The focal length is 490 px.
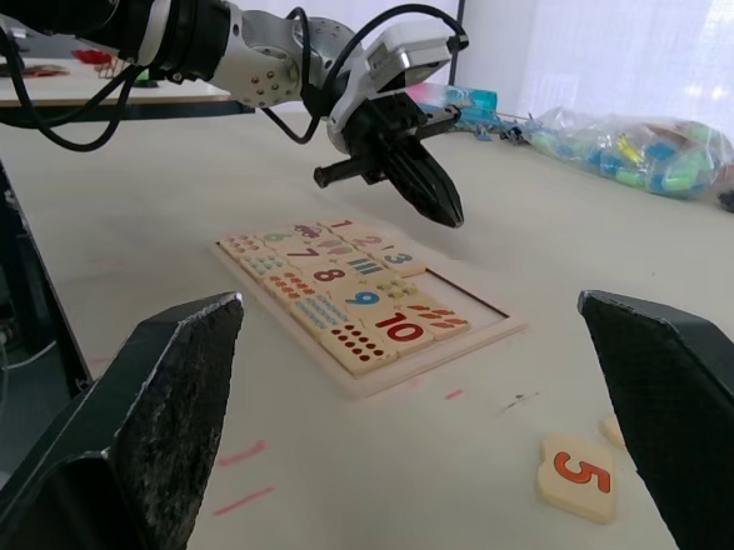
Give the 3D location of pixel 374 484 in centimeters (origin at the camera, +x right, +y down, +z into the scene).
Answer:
(0.3, 7.8, 18.1)

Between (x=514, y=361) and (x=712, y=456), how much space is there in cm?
19.5

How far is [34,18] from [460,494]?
13.53 inches

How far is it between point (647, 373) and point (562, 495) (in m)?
0.123

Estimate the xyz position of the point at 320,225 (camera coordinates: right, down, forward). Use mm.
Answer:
(-39, -40, 400)

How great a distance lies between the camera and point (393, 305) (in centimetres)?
29.1

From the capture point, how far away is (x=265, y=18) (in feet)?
1.162

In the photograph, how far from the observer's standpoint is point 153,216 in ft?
1.333

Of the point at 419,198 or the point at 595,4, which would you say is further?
the point at 595,4

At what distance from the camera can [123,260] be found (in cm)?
33.2

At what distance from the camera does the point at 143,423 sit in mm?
60

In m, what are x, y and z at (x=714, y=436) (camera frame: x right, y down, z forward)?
(0.046, 0.022, 0.064)

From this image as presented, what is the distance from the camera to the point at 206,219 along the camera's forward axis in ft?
1.342

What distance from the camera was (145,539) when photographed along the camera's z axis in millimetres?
60

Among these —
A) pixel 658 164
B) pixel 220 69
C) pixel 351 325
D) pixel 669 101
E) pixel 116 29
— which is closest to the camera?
pixel 351 325

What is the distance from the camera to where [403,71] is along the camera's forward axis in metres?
0.298

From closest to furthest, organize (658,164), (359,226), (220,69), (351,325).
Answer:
(351,325)
(220,69)
(359,226)
(658,164)

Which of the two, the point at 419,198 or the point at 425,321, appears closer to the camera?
the point at 425,321

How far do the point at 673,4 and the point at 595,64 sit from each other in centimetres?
14.2

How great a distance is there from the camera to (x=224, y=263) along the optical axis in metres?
0.336

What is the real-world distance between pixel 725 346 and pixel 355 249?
300 millimetres

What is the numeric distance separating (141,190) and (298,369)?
1.037ft

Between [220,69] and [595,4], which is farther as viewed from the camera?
[595,4]
